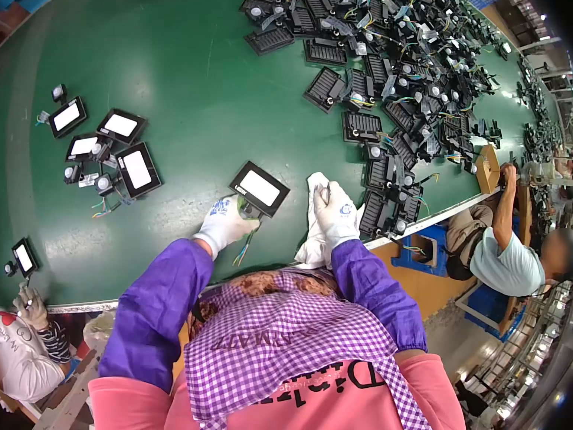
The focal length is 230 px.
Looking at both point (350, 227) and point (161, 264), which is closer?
point (161, 264)

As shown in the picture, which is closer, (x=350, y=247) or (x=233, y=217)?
(x=233, y=217)

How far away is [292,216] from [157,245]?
0.307m

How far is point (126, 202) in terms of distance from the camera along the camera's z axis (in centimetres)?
38.5

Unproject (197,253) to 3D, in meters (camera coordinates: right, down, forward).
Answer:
(-0.132, 0.057, 0.320)

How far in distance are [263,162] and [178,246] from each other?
0.255 meters

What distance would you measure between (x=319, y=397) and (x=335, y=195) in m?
0.382

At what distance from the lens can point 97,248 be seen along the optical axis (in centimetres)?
40.7

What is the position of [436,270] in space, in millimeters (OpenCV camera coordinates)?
(879, 312, 1090)

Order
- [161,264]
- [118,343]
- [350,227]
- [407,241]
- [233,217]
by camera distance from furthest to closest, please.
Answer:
1. [407,241]
2. [350,227]
3. [233,217]
4. [161,264]
5. [118,343]

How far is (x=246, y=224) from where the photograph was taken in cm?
39.9

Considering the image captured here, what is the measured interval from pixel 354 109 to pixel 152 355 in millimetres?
616

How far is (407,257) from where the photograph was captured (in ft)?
4.348

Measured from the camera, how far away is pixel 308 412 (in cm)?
14.7

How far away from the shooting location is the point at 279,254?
1.667 feet

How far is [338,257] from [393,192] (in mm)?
228

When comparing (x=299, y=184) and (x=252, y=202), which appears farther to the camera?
(x=299, y=184)

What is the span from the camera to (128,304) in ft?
0.765

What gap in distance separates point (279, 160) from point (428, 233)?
1025mm

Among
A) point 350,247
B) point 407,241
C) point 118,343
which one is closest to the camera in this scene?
point 118,343

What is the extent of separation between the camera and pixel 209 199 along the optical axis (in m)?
0.463

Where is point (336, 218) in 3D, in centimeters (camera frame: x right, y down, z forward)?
(10.2, 0.7, 46.1)

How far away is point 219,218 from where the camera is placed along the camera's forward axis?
1.233 ft
